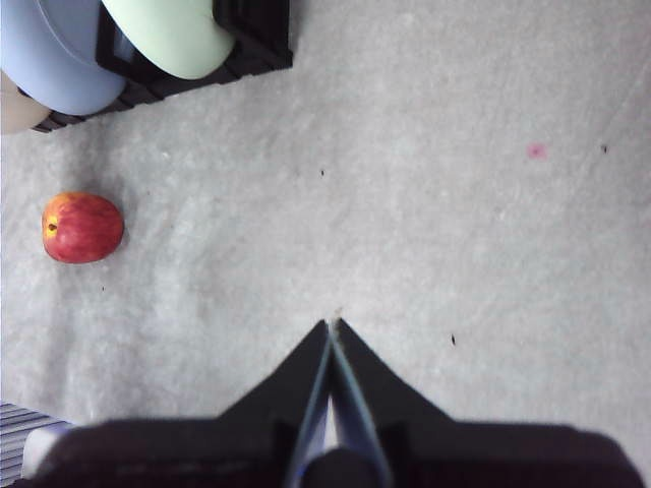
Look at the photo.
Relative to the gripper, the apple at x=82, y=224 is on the left.
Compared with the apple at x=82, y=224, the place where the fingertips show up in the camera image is lower.
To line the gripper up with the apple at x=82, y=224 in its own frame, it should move 24.4 cm left and 7.4 cm down.
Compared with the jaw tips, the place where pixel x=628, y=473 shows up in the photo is lower.
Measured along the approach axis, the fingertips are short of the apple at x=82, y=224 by 31.1 cm.
